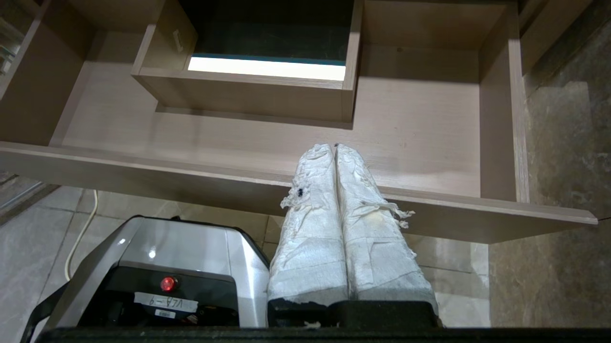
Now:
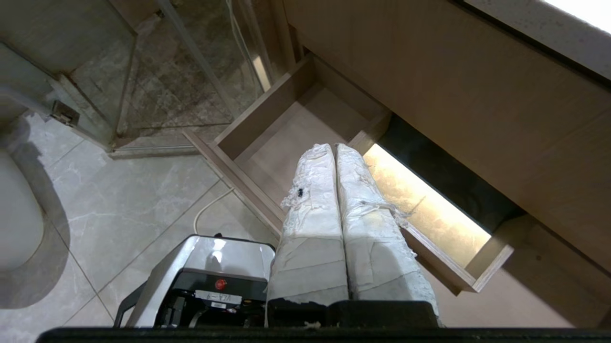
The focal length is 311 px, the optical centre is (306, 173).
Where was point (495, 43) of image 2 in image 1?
out of view
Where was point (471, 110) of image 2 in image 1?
out of view
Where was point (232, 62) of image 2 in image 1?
hidden
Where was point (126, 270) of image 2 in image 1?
out of view
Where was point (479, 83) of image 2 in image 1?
out of view
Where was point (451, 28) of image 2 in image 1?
out of view
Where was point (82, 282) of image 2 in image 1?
out of view
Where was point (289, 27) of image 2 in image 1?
out of view
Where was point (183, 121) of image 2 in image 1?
hidden
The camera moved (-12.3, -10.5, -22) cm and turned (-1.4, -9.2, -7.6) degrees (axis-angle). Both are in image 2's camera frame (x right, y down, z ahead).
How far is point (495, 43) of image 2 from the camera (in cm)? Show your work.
Same point in image 1: out of view, so can't triangulate
Depth by eye ≈ 37.9 cm
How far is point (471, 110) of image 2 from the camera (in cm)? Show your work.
Same point in image 1: out of view, so can't triangulate
Depth by eye ≈ 51.3 cm
